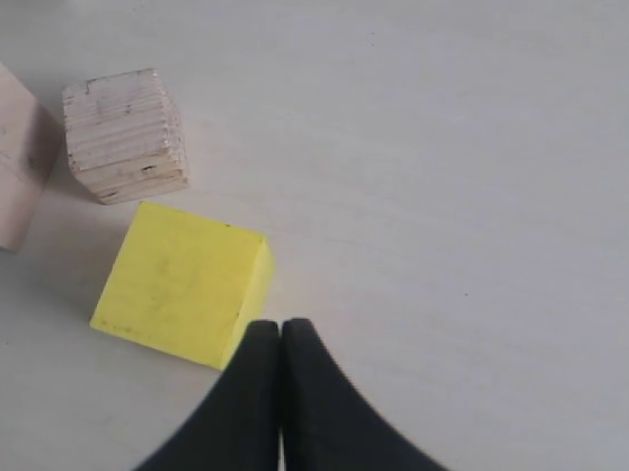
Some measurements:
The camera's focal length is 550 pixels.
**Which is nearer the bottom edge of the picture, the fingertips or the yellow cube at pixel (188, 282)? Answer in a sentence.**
The fingertips are closer to the bottom edge than the yellow cube at pixel (188, 282).

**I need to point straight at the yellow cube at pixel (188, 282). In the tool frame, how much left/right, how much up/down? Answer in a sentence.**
To center the yellow cube at pixel (188, 282) on the tool axis, the gripper moves 1.4 inches to the left and 1.6 inches down.

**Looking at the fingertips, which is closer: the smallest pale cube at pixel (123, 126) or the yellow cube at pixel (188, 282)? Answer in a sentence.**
Weighing the smallest pale cube at pixel (123, 126) against the yellow cube at pixel (188, 282), the one closer to the hand is the yellow cube.

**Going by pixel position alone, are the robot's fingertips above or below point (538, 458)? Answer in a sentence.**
The robot's fingertips appear above point (538, 458) in the image.

